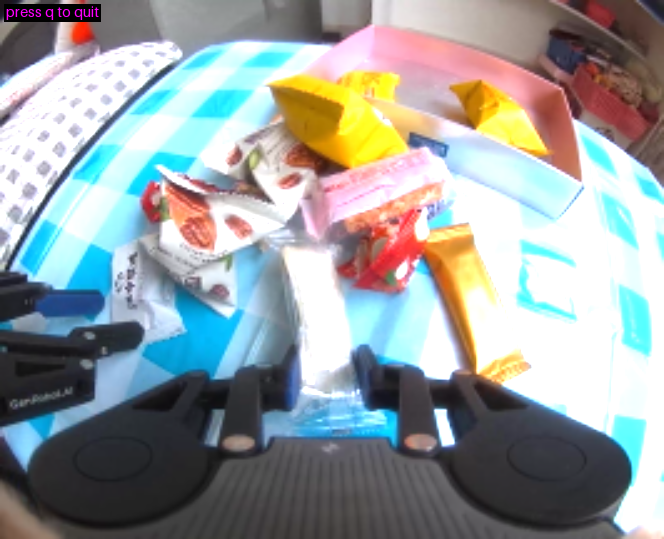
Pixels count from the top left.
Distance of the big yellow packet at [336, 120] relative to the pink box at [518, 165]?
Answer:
14.2 cm
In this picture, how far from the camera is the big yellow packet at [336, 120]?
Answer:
13.9 cm
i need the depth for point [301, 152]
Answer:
19.3 cm
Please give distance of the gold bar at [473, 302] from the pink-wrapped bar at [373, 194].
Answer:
8.5 cm
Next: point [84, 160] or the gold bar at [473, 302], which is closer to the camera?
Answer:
the gold bar at [473, 302]
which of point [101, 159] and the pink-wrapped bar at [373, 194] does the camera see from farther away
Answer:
point [101, 159]
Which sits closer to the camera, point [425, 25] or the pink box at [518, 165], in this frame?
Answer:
the pink box at [518, 165]
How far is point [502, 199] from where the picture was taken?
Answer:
21.0 cm
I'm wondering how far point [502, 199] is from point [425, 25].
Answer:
115.6 cm
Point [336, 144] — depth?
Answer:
16.3 cm
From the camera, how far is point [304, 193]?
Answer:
19.0 cm
